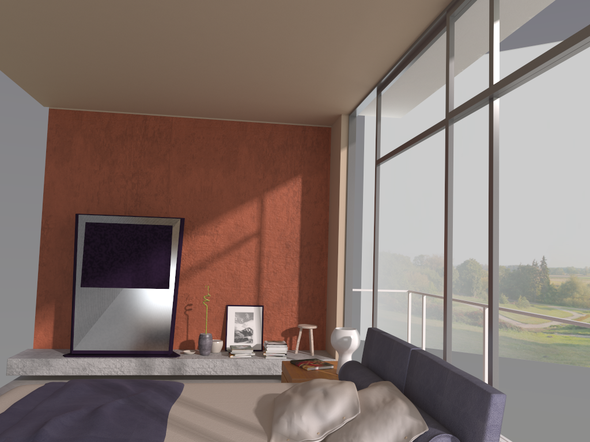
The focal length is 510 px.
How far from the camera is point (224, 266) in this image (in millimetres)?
6359

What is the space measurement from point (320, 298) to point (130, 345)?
7.68 ft

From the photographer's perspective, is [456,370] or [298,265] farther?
[298,265]

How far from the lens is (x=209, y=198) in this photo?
21.0 feet

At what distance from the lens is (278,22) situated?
3762 millimetres

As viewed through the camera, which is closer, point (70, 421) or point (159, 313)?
point (70, 421)

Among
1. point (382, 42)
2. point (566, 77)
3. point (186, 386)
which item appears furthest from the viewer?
point (566, 77)

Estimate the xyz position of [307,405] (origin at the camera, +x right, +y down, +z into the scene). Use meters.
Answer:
(0.06, 0.91, 2.52)

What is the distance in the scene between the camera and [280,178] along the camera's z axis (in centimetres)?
653

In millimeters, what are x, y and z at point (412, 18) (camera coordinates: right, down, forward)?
(836, -1444, 3644)

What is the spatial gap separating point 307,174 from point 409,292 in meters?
1.96

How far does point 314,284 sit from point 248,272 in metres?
0.86

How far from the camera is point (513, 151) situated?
827 inches

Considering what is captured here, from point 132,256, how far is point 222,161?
1.62 meters

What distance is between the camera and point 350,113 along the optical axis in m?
6.03

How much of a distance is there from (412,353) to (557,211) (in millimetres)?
19785

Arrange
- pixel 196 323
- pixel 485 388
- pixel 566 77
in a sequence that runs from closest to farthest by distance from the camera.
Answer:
pixel 485 388 → pixel 196 323 → pixel 566 77

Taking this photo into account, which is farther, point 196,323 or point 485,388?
point 196,323

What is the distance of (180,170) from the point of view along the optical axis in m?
6.36

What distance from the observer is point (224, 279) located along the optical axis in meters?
6.35

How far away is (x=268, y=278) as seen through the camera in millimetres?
6430

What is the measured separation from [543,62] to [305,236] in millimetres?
4370

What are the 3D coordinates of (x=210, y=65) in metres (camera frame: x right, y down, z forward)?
(-0.77, -1.42, 4.66)
